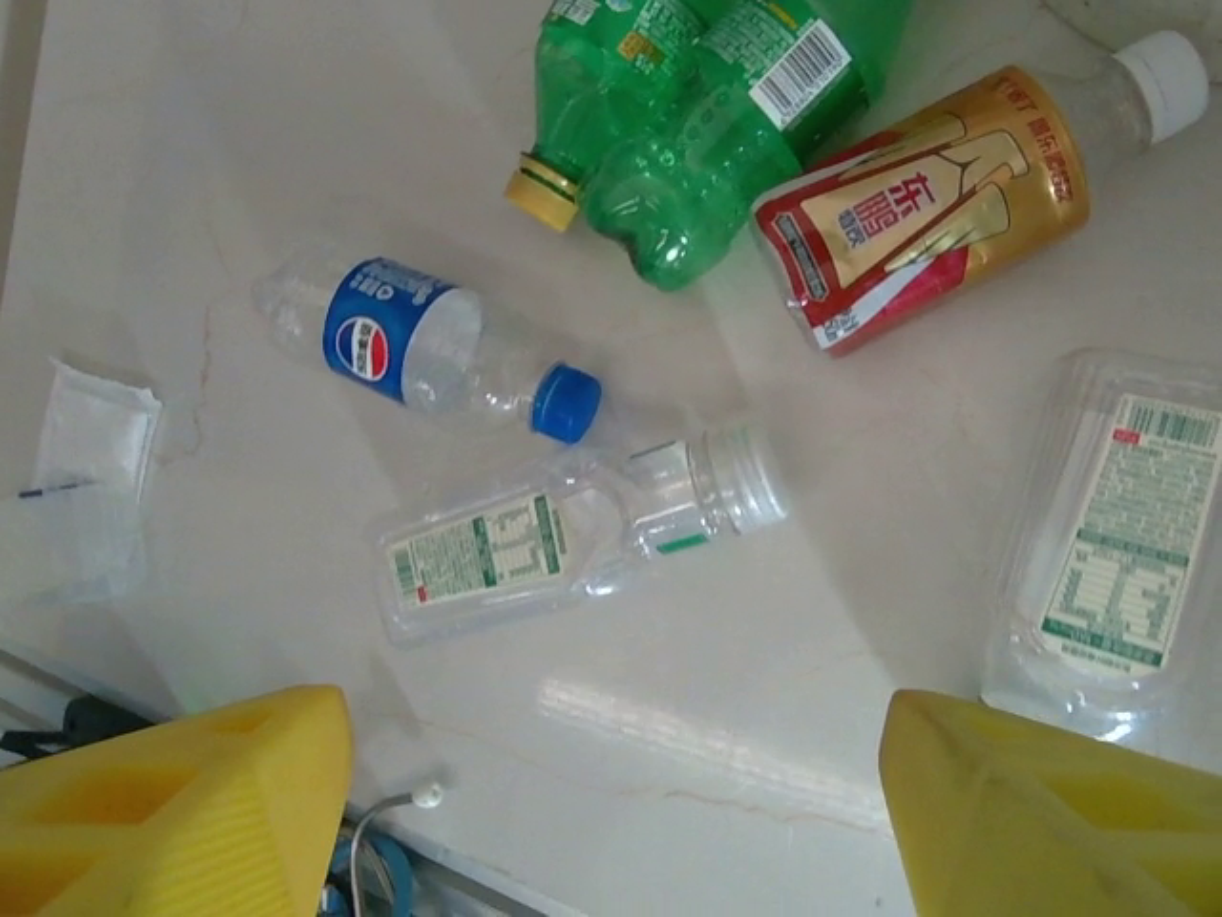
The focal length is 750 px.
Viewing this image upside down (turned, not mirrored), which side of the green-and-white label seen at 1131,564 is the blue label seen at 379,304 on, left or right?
right
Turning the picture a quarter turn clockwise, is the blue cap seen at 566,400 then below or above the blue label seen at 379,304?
below
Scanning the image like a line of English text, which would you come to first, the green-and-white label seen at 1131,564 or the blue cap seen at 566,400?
the blue cap
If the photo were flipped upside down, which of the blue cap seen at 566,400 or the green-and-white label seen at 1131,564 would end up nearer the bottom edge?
the blue cap
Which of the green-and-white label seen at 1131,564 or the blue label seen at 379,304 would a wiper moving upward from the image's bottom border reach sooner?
the green-and-white label
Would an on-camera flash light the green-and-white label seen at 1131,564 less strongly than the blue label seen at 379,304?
no
